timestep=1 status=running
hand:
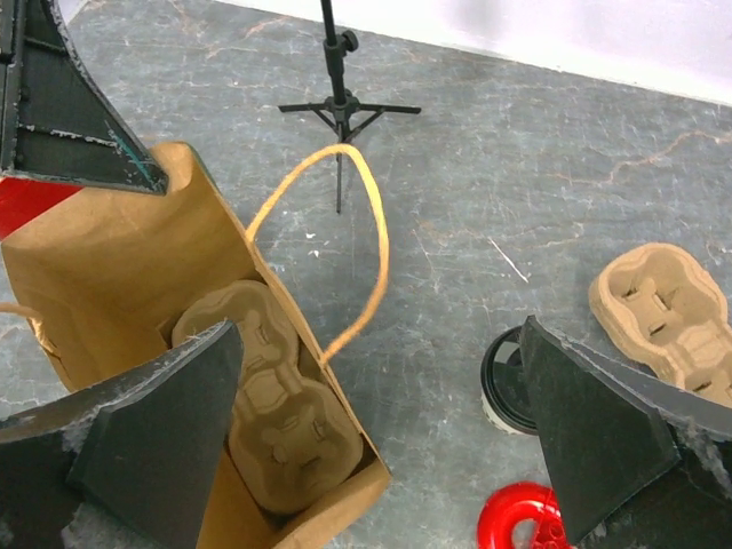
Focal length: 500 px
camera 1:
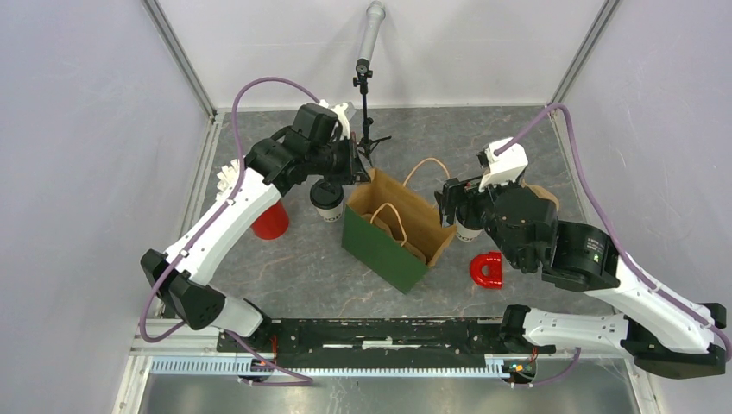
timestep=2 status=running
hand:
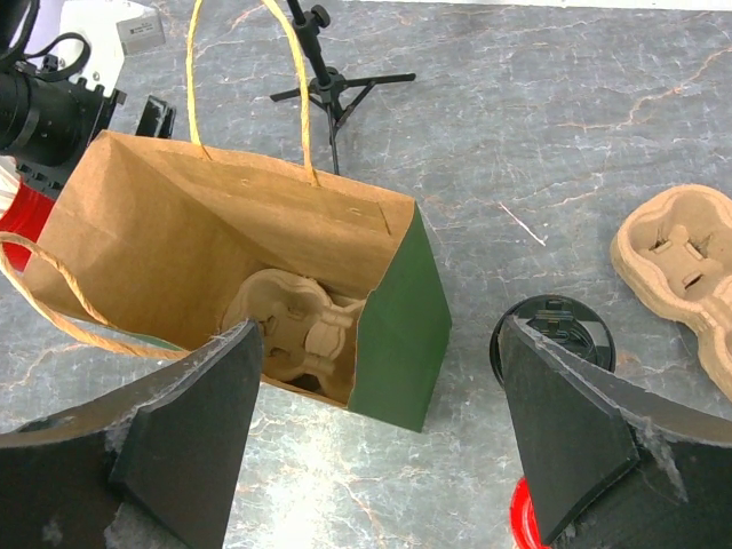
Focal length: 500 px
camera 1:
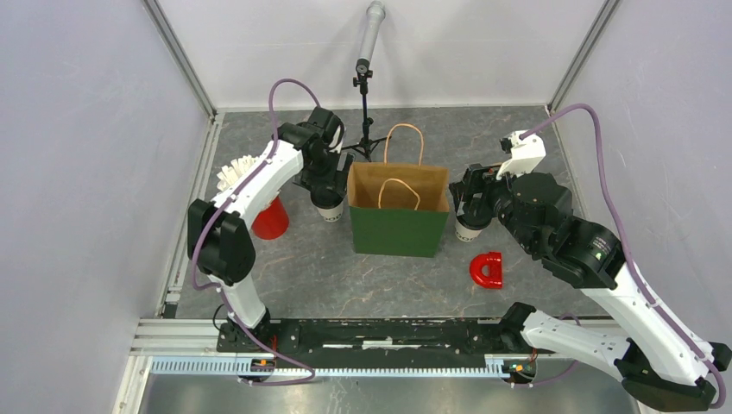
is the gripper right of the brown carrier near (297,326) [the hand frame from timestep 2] Yep.
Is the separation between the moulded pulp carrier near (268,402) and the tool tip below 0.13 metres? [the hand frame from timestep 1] Nope.
